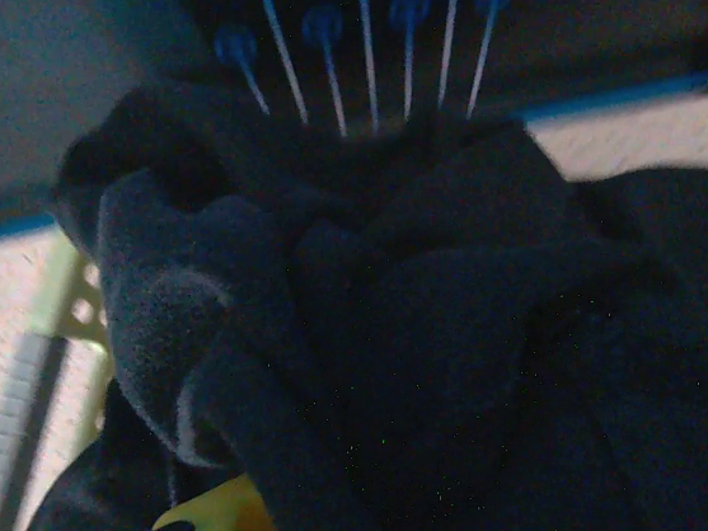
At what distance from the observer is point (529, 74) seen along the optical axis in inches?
10.32

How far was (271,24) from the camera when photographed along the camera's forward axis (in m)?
0.201

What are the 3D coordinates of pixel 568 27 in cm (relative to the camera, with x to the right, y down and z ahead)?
(10.1, -11.1, 23.2)

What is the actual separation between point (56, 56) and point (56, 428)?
0.182 m

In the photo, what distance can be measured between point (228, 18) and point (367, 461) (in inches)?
7.11

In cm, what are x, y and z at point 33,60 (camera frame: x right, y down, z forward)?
(-12.4, -8.0, 19.7)

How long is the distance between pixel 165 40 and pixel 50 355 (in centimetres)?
17.9

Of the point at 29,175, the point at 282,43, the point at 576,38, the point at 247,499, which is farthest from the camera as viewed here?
the point at 29,175

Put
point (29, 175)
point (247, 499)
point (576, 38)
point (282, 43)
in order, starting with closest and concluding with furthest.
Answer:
point (247, 499)
point (282, 43)
point (576, 38)
point (29, 175)

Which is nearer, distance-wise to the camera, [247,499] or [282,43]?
[247,499]

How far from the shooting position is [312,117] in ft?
0.863

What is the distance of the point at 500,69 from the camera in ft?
0.829

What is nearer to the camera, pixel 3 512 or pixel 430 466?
pixel 430 466

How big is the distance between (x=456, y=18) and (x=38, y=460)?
0.295 meters

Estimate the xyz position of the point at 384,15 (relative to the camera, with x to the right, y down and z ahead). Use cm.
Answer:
(1.3, -10.2, 20.6)

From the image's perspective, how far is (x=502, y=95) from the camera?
0.901 ft

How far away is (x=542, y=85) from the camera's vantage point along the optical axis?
271mm

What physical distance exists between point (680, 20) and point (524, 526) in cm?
27.5

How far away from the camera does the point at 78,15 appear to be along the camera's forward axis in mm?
182

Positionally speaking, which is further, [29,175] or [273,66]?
[29,175]

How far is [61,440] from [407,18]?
26.5cm

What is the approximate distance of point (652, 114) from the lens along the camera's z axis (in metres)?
0.277

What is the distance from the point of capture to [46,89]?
21.3cm
